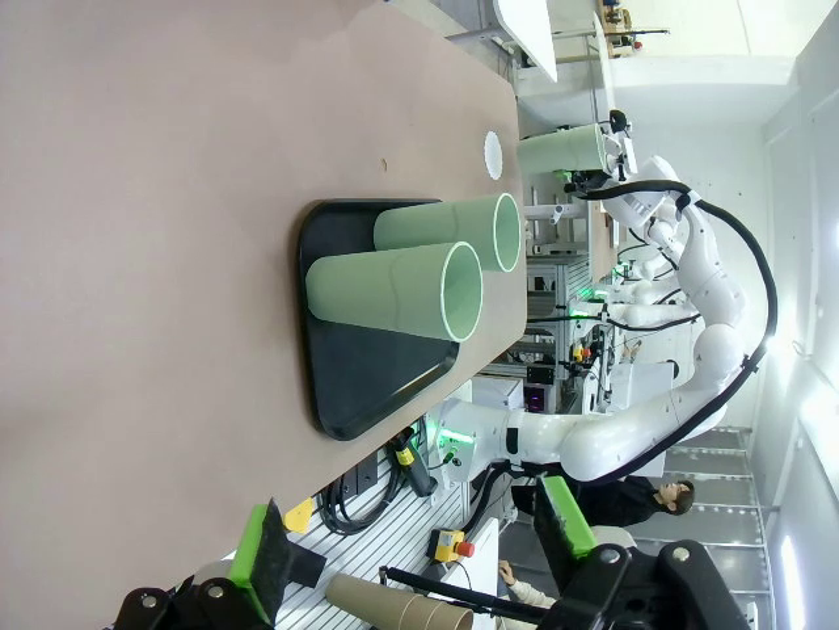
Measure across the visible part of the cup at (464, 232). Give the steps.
True size ~ 17.1 cm
Edge pixels: (374, 232), (521, 232)
Apparent size = 521 - 374 = 147 px
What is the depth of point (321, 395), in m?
0.49
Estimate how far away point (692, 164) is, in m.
4.26
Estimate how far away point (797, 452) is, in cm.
328.8
